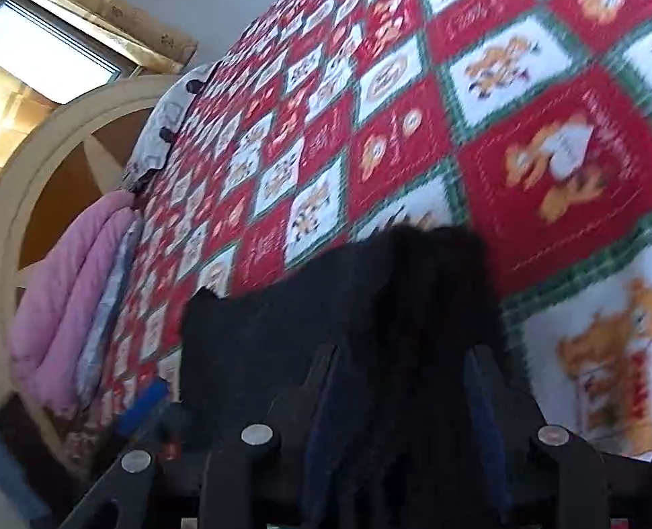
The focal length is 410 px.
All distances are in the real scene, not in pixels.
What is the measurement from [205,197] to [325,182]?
0.361m

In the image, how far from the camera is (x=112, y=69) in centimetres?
171.9

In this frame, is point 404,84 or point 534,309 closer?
point 534,309

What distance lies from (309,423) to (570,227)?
0.410 ft

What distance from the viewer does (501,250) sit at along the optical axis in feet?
0.551

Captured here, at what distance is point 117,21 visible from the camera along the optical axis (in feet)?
5.177

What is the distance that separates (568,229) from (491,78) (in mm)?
126

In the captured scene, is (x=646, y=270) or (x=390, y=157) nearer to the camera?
(x=646, y=270)

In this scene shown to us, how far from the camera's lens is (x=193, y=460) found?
0.249 feet

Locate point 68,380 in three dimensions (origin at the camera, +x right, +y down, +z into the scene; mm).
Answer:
(-598, 262, 782)

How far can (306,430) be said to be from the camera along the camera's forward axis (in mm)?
81

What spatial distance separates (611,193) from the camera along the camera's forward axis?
127 millimetres

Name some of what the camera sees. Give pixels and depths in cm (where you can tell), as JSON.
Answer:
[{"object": "window", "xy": [39, 28]}, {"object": "cream headboard", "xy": [60, 162], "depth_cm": 127.6}]

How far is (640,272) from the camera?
10.8cm

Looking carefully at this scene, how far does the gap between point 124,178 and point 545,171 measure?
1.463 metres

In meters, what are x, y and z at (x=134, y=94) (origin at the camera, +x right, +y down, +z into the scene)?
(-0.890, -0.734, 1.605)

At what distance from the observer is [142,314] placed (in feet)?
2.199

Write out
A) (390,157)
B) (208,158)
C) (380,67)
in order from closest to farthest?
1. (390,157)
2. (380,67)
3. (208,158)
